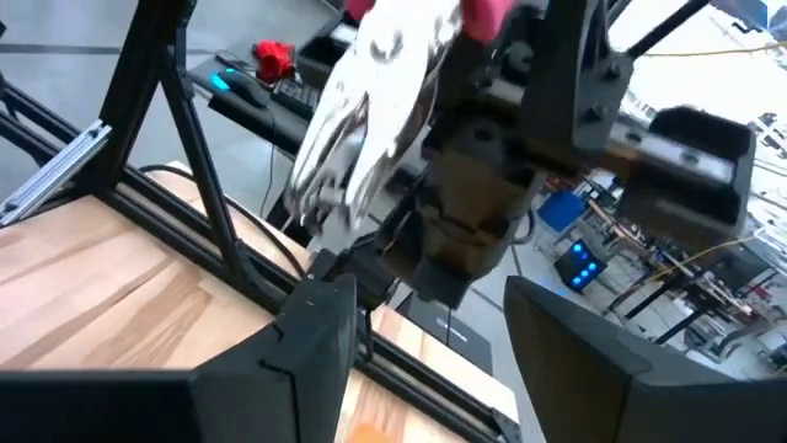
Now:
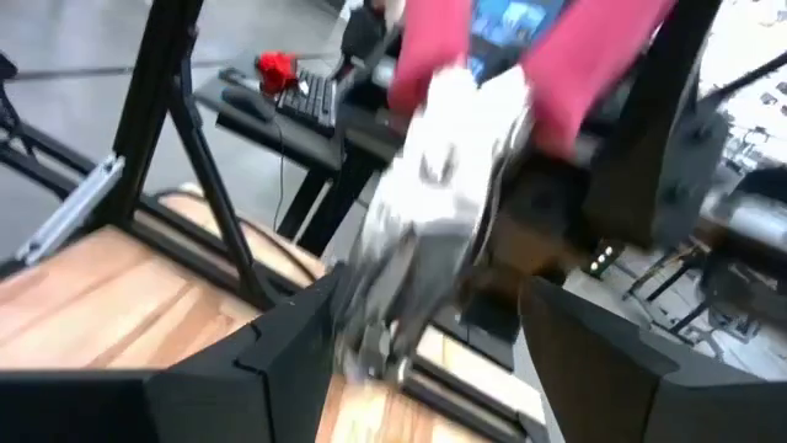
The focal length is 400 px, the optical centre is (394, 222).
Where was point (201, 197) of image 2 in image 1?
[188, 175]
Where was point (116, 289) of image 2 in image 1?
[93, 257]
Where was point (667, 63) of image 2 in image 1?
moved
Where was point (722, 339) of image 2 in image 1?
[696, 357]
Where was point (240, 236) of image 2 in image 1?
[225, 215]
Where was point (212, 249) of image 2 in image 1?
[195, 226]
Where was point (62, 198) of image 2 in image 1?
[43, 162]
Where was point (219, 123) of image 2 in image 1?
[211, 107]
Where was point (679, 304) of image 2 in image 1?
[657, 323]
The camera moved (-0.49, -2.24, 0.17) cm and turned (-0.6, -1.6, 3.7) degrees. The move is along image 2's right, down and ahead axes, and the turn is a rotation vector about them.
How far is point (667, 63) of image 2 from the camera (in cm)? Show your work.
Match in image 1: it moved, so can't triangulate
Depth ≈ 8.9 cm
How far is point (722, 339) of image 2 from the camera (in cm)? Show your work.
Match in image 1: (696, 357)
Lens distortion: small
With the camera's turn undone = (696, 357) rotated by (0.6, 1.6, -3.7) degrees = (721, 335)
Disparity in y = 335 - 339 = -4 px, too small to triangulate
Depth ≈ 466.5 cm
